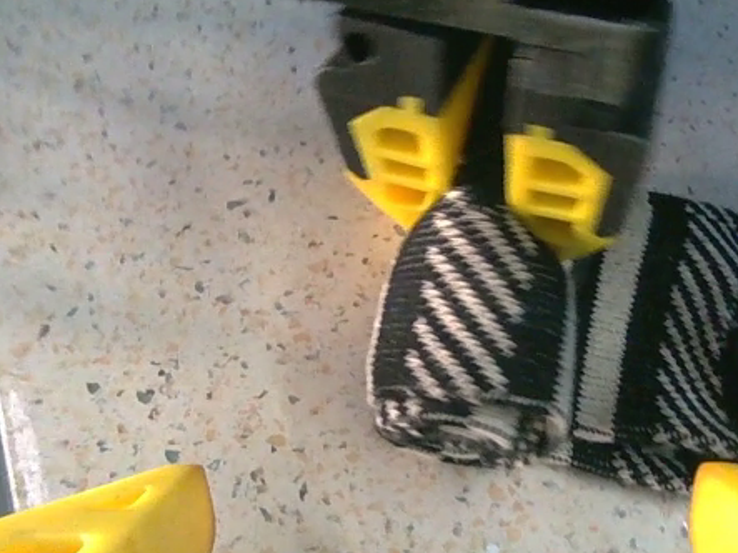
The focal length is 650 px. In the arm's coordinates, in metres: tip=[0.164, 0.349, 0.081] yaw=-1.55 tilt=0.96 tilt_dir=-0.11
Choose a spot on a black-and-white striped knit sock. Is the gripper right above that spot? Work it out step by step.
Black-and-white striped knit sock: at (623, 335)
Going straight down, the gripper lands at: (400, 542)
Error right in the picture ≈ 0.057 m
Error up in the picture ≈ 0.050 m
Picture right, in the arm's axes = (cos(yaw), sin(yaw)) = (cos(-1.55), sin(-1.55)) = (0.021, -1.000)
Picture up, in the arm's axes = (-sin(yaw), cos(yaw)) = (1.000, 0.021)
Move = error right * picture right + error up * picture up = 0.057 * (0.021, -1.000) + 0.050 * (1.000, 0.021) = (0.051, -0.056) m
Goal = tip + move = (0.164, 0.349) + (0.051, -0.056) = (0.215, 0.293) m
Distance to move = sqrt(0.051^2 + (-0.056)^2) = 0.076 m
Lined up (within 0.02 m)? 0.076 >= 0.02, so no
